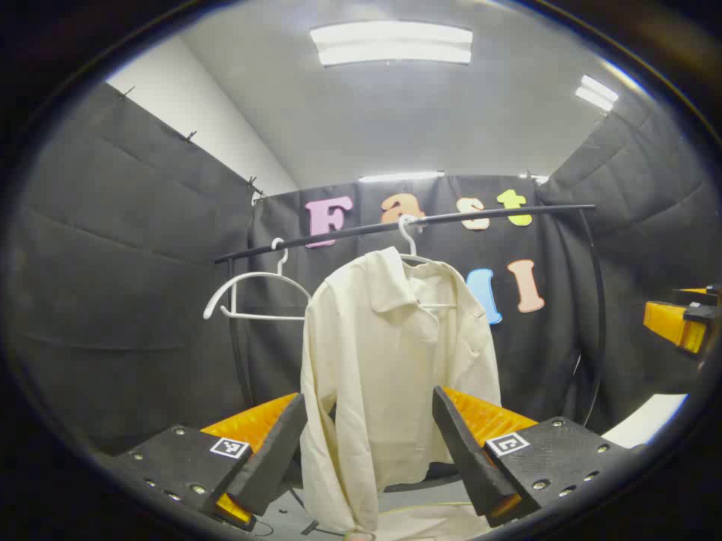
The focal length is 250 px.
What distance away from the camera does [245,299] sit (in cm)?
114.4

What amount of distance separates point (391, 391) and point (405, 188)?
126.4 centimetres

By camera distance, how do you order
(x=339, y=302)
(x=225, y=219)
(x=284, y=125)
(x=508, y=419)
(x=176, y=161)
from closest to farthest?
(x=508, y=419)
(x=339, y=302)
(x=176, y=161)
(x=225, y=219)
(x=284, y=125)

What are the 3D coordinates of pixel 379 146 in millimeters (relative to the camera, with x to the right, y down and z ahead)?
(196, -1526, 2294)

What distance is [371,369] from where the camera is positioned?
344mm

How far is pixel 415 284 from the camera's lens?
1.574 ft

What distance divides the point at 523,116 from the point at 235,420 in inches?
110.61

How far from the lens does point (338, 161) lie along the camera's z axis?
2528 millimetres

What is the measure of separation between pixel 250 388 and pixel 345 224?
1121 millimetres

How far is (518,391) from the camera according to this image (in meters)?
0.76

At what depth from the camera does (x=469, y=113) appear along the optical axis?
166.5cm

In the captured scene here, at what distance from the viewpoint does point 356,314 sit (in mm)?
360

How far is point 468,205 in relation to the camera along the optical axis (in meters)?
1.17

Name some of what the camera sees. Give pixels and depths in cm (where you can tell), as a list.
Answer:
- empty white hanger [253, 289]
- black rail [486, 214]: 44.6 cm
- cream long-sleeved shirt [380, 361]: 34.7 cm

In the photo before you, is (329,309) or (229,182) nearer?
(329,309)

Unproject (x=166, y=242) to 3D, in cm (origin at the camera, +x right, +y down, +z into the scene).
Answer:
(-77.7, -13.0, 72.5)

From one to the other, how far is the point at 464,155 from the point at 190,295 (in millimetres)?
2822

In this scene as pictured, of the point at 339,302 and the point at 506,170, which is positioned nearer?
the point at 339,302
